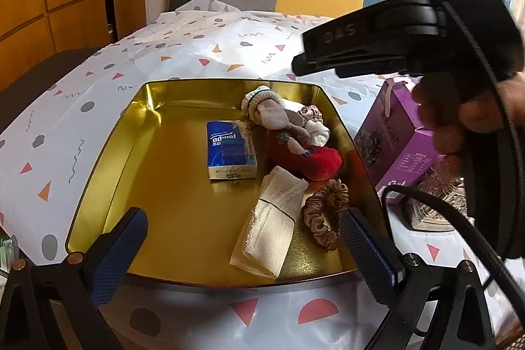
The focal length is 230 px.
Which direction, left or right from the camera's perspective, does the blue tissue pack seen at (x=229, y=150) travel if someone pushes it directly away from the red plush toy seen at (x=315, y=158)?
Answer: left
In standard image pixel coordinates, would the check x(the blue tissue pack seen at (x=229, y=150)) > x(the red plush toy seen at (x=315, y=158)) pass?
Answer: no
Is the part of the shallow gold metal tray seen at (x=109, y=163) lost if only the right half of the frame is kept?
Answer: yes
